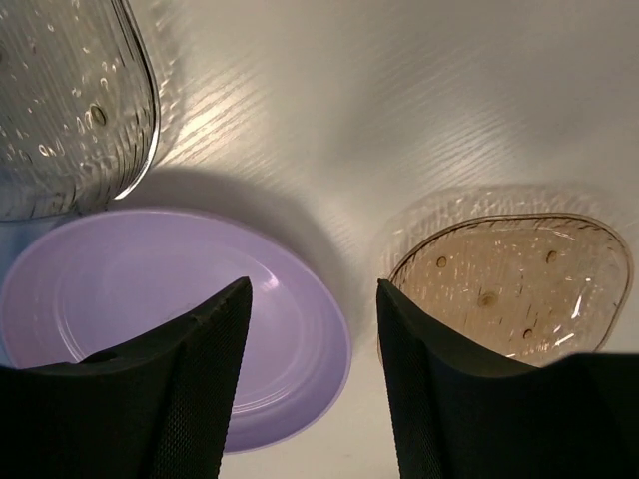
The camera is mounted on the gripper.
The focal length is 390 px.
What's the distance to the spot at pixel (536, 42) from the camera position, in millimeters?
About 176 millimeters from the camera.
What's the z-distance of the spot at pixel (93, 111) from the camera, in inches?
About 6.7 inches from the camera.
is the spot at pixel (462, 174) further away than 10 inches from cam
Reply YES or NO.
NO
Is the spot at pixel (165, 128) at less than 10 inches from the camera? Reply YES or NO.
YES
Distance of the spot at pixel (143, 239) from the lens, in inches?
Somewhere near 8.2 inches.
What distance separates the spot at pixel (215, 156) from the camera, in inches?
That's 7.5 inches.
